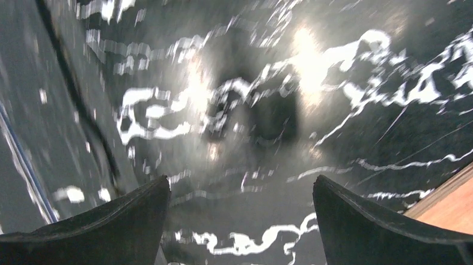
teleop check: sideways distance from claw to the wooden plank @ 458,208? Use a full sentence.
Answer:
The off-center distance of the wooden plank @ 458,208 from the gripper centerline is 18.2 cm to the right.
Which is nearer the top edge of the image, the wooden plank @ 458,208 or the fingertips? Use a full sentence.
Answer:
The fingertips are closer to the top edge than the wooden plank @ 458,208.
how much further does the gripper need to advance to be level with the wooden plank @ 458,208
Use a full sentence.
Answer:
For the fingertips to be even with the wooden plank @ 458,208, the arm must advance 1.1 cm.
